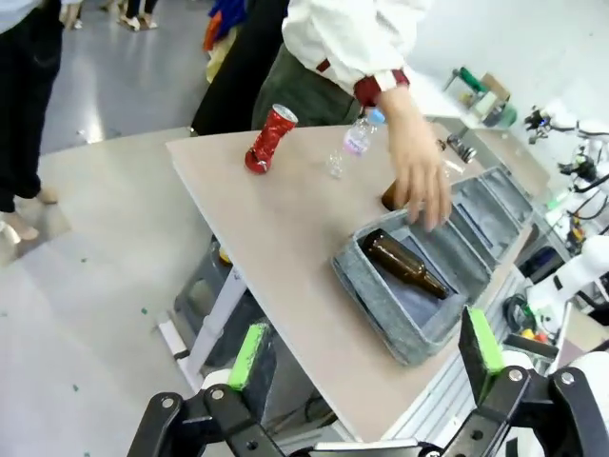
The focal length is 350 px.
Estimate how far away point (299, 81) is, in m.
0.923
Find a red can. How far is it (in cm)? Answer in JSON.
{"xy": [271, 139], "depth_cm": 59.3}
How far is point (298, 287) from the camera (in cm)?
52.2
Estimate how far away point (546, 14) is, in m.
2.321
